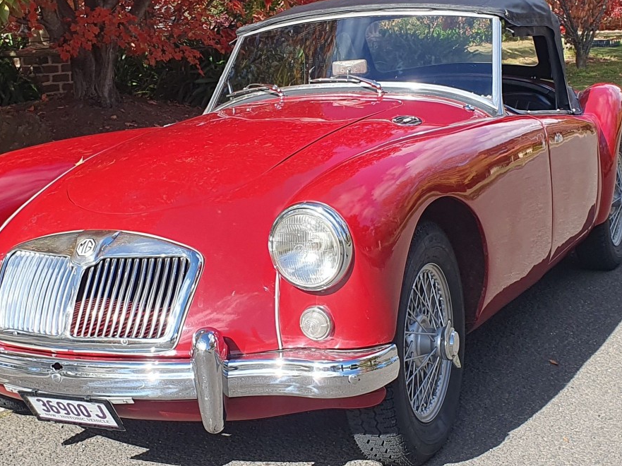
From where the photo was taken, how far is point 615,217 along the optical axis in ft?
19.0

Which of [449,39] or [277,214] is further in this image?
[449,39]

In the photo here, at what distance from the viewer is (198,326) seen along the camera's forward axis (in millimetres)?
3036

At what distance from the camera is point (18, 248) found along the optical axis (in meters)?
3.40

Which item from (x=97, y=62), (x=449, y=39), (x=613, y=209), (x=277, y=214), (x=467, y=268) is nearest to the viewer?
(x=277, y=214)

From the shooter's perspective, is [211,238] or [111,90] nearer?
[211,238]

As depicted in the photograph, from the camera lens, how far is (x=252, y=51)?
503cm

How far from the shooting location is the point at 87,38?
9553 mm

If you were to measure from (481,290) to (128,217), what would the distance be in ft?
4.50

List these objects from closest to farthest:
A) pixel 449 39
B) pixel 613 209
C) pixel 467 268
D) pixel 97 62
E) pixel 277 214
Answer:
pixel 277 214 < pixel 467 268 < pixel 449 39 < pixel 613 209 < pixel 97 62

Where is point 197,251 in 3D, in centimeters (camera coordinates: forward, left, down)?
(315, 36, 6)

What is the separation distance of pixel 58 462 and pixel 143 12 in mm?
7278

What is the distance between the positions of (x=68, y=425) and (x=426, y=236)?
5.24 feet

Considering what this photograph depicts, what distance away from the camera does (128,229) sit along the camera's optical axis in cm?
325

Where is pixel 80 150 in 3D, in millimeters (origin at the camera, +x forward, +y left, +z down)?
(4409, 1029, -368)

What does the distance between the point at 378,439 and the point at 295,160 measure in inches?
40.9

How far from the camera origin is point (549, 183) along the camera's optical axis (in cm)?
441

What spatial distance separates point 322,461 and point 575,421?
972 mm

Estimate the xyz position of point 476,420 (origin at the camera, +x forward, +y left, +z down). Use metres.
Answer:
(3.74, -0.63, 0.71)

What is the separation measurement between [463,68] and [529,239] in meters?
0.89

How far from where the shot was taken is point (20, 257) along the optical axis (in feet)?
11.1

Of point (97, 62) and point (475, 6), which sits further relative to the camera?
point (97, 62)

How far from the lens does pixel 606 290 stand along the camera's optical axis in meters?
5.34
